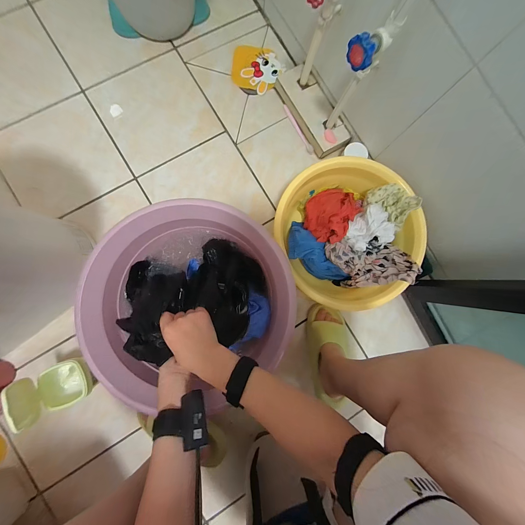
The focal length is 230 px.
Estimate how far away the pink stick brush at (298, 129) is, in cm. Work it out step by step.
Edges: (283, 106), (313, 154)
Physical span across the line of sight ≈ 17.8 cm
Apparent span = sqrt((313 - 283)^2 + (154 - 106)^2) = 57 px
Depth = focal length * physical span / apparent span = 230 * 17.8 / 57 = 71.8 cm
